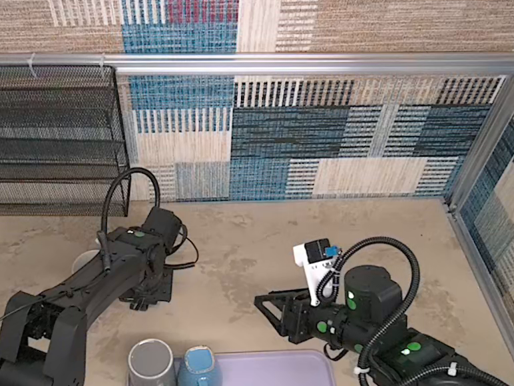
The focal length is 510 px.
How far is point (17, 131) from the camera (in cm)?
110.1
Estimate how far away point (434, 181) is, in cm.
123.5
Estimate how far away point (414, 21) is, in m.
0.93
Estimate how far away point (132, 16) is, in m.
0.91
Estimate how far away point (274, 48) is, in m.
0.97
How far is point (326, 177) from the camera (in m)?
1.23
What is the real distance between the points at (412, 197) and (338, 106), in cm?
34.9
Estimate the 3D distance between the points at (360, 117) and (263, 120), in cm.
21.1
